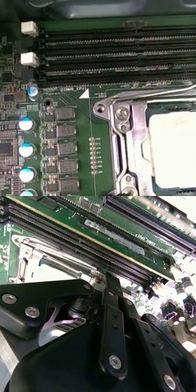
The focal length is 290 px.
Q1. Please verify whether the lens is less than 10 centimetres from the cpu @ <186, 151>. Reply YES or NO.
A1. NO

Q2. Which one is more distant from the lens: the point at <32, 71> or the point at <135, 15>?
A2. The point at <135, 15> is farther.

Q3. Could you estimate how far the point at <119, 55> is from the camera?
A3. I'd estimate 18.9 centimetres.

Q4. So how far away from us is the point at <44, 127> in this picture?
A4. Maybe 17.8 centimetres.

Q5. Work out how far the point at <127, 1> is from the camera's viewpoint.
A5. 18.7 centimetres.

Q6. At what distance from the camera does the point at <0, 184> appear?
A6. Its depth is about 16.9 centimetres.

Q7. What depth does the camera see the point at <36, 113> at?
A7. Roughly 18.0 centimetres from the viewpoint.

